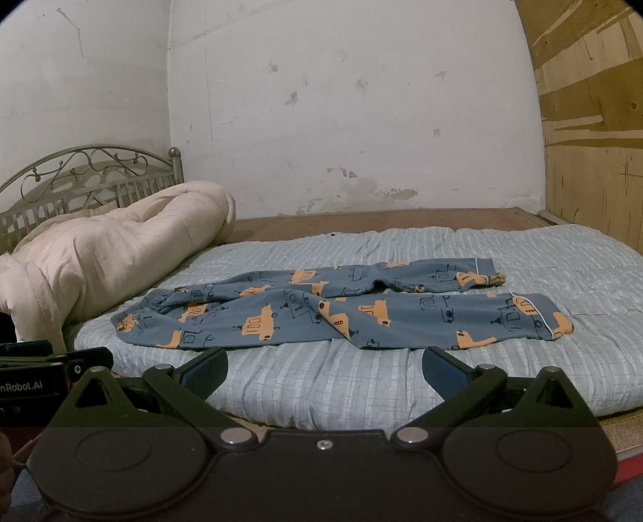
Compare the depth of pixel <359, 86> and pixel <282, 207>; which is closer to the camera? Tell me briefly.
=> The closer one is pixel <359, 86>.
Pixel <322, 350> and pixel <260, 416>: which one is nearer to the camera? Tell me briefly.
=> Pixel <260, 416> is closer.
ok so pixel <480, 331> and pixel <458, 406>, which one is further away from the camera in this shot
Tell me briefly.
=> Pixel <480, 331> is further away.
